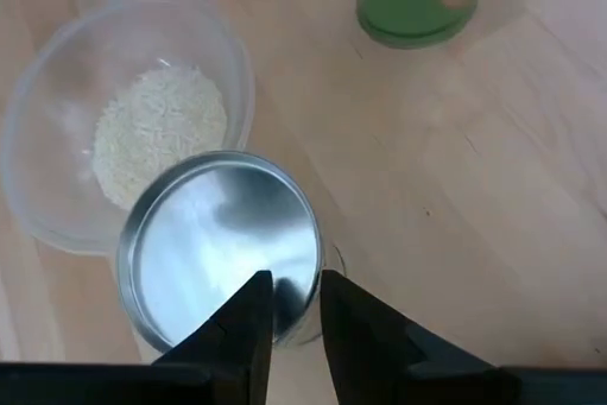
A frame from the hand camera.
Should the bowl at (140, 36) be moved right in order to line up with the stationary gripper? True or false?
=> true
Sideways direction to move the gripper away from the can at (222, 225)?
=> right
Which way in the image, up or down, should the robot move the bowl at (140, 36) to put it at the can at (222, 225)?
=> down
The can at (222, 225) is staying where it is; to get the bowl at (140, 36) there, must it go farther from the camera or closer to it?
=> closer
